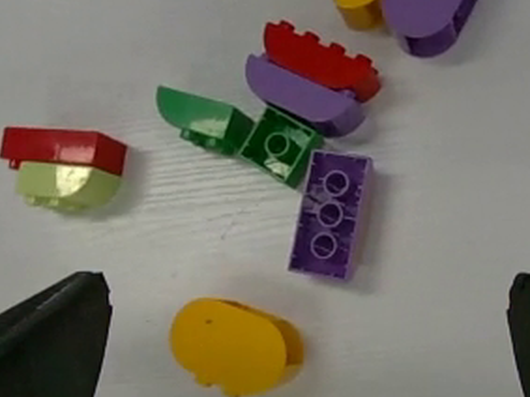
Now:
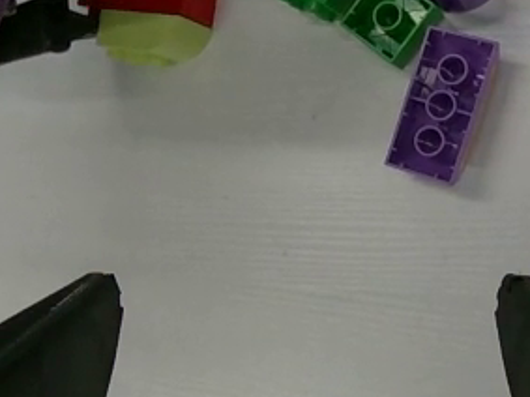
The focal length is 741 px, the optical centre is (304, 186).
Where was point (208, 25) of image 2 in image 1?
[118, 174]
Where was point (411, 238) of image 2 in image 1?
[319, 335]
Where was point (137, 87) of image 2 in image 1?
[60, 229]
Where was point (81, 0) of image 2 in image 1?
[3, 154]
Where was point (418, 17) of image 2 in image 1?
[303, 143]
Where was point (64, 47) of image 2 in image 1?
moved
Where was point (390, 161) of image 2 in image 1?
[292, 267]
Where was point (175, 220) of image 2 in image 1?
hidden
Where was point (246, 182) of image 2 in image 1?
[166, 304]
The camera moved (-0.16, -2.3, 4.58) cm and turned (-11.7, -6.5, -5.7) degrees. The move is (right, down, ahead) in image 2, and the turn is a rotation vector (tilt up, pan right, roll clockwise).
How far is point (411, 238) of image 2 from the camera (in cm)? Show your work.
In image 1: (319, 335)
Lens distortion: small
Without the rotation = (319, 335) rotated by (11.7, 6.5, 5.7) degrees = (395, 187)
Disparity in y = 187 - 238 = -51 px
Pixels from centre = 187 - 186 = 1 px
Depth = (focal length * move down - pixels from centre * move ahead) / disparity = (741 * (-2.3) - 1 * 4.58) / (-51) = (-1704.3 - 4.58) / (-51) = -1708.88 / (-51) = 33.5 cm
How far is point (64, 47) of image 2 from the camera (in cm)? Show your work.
In image 1: it moved, so can't triangulate
Depth ~ 29.4 cm
